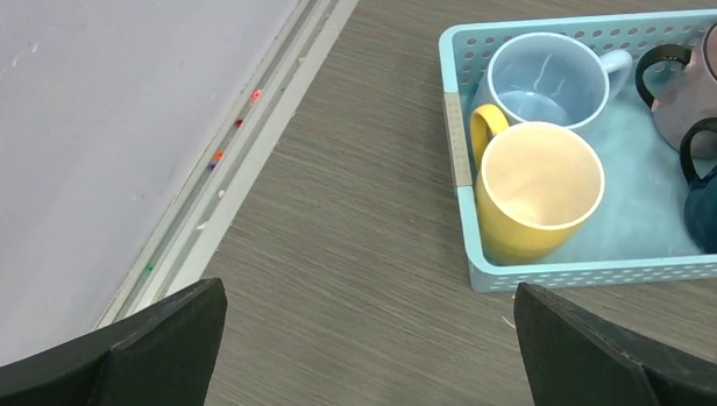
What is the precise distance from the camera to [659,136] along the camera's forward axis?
444 mm

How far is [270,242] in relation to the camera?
0.430 m

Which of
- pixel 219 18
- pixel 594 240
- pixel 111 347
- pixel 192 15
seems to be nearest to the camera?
pixel 111 347

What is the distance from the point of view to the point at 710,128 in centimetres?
36.6

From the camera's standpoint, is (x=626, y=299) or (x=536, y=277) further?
(x=626, y=299)

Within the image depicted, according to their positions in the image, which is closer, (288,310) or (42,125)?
(42,125)

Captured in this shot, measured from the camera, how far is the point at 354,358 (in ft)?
1.261

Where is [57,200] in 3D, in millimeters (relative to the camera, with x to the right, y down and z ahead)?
(-219, -1, 372)

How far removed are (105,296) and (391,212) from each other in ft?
0.883

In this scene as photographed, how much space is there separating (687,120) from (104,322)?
1.731 ft

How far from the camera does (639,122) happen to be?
0.451m

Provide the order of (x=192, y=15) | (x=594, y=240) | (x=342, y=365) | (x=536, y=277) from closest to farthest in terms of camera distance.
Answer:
(x=536, y=277), (x=342, y=365), (x=594, y=240), (x=192, y=15)

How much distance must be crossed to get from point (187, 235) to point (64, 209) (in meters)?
0.106

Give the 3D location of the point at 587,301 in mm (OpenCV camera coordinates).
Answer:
(183, 79, 390)

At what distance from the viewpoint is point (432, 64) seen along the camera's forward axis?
0.498 m

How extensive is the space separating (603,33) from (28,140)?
0.434 meters

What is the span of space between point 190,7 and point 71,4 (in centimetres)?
11.9

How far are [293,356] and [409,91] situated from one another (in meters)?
0.266

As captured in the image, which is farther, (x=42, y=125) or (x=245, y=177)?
(x=245, y=177)

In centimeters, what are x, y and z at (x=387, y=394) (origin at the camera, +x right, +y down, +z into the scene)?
(2.2, 14.5, 37.2)

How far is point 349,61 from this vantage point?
1.659ft

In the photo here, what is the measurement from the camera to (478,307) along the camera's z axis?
0.394 metres

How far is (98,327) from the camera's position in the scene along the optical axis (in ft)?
1.487
